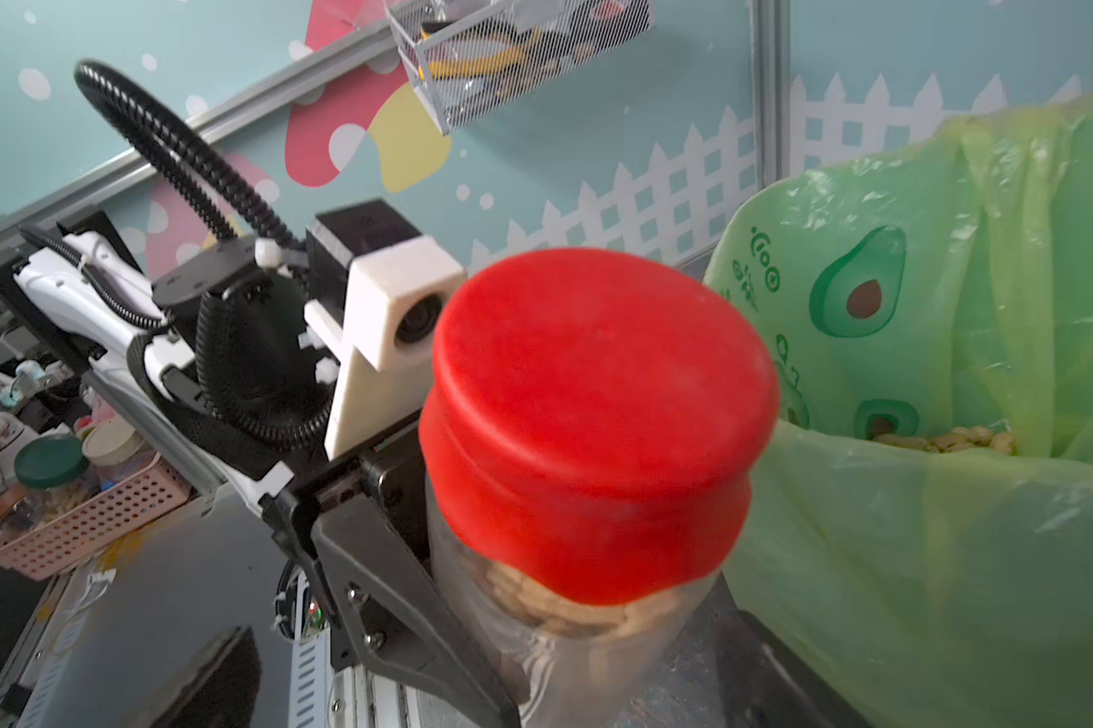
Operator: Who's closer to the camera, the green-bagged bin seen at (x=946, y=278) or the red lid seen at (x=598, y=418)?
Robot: the red lid
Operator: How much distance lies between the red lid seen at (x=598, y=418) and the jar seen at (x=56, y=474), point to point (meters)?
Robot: 0.848 m
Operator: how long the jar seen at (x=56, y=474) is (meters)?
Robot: 0.107 m
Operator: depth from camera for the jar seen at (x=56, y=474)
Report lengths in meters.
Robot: 0.664 m
